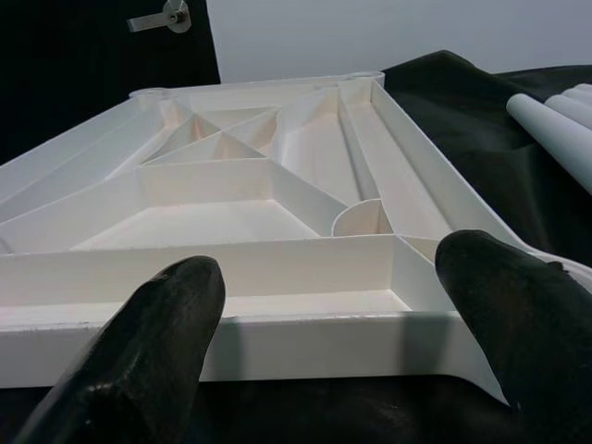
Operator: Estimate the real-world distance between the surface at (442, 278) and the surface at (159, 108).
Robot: 485 millimetres.
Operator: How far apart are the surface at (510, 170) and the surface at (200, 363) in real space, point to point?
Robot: 276 millimetres.
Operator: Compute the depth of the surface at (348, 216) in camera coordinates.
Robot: 183 millimetres.
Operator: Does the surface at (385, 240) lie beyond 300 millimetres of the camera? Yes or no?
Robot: No.
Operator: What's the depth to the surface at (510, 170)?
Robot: 282 millimetres.
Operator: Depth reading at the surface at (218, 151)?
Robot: 314 millimetres.
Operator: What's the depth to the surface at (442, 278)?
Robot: 102 millimetres.
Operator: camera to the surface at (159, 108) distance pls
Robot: 496 millimetres.
